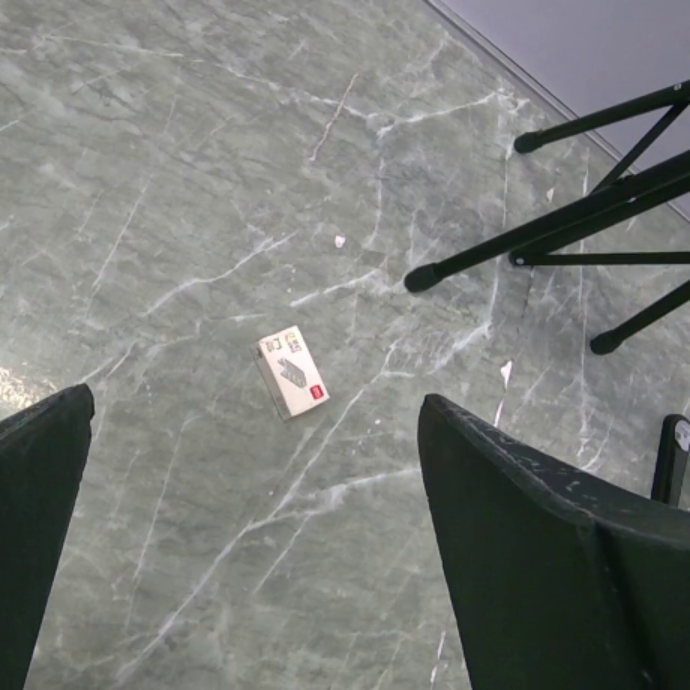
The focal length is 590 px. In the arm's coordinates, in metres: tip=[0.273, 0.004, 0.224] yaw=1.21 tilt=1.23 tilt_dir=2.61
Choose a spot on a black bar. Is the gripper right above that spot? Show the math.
Black bar: at (671, 93)
Where the gripper would land: (103, 466)
Offset right in the picture ~ 0.290 m
Offset up in the picture ~ 0.227 m
Picture right, in the arm's axes = (cos(yaw), sin(yaw)) = (cos(1.21), sin(1.21)) = (0.353, 0.936)
Picture up, in the arm's axes = (-sin(yaw), cos(yaw)) = (-0.936, 0.353)
Move = offset right * picture right + offset up * picture up = 0.290 * (0.353, 0.936) + 0.227 * (-0.936, 0.353) = (-0.110, 0.352) m
New position = tip + move = (0.273, 0.004) + (-0.110, 0.352) = (0.163, 0.356) m
Distance to move = sqrt((-0.110)**2 + 0.352**2) = 0.369 m
Lined up (within 0.02 m)? 0.369 >= 0.02, so no
